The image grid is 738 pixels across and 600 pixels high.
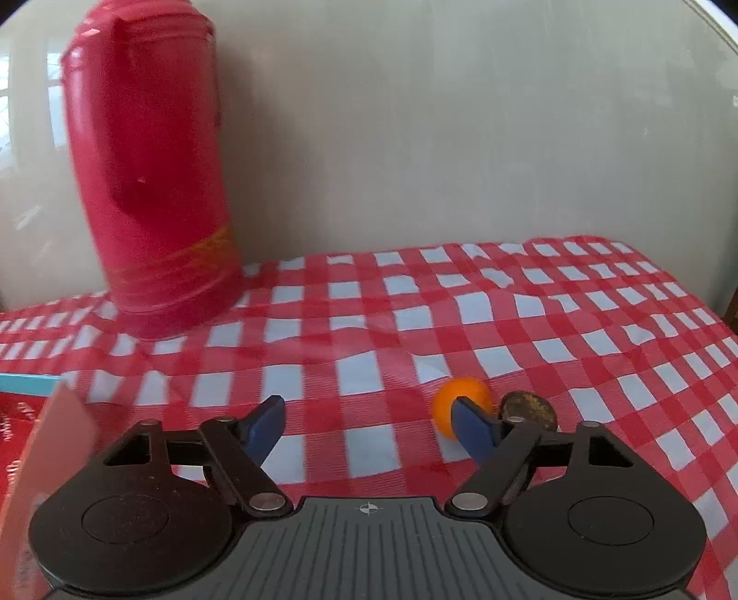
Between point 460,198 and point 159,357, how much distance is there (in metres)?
0.385

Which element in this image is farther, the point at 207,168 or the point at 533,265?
the point at 533,265

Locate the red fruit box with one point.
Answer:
[32,406]

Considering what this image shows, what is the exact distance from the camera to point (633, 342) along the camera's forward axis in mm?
262

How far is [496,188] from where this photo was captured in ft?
1.337

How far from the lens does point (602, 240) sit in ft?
1.483

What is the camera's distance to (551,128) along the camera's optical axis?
36.1 cm

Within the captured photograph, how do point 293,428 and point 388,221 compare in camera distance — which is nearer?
point 293,428

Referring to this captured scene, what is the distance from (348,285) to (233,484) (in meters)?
0.295

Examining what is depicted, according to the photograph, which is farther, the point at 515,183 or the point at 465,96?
the point at 515,183

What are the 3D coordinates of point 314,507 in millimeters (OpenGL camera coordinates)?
(-11, -36, -59)

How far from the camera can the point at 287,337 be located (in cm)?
28.4

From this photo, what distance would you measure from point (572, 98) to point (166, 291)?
21.12 inches

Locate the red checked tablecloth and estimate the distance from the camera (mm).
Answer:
[577, 333], 279 mm

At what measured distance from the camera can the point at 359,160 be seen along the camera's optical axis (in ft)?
1.216

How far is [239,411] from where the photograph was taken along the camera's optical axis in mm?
224

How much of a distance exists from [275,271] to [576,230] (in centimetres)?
44.3

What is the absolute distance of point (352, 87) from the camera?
0.319 m

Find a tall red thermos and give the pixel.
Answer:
(148, 176)

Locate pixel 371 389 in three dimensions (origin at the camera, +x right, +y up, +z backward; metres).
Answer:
(0.002, -0.049, -0.238)

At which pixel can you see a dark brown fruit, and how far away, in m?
[531,409], 0.187 m
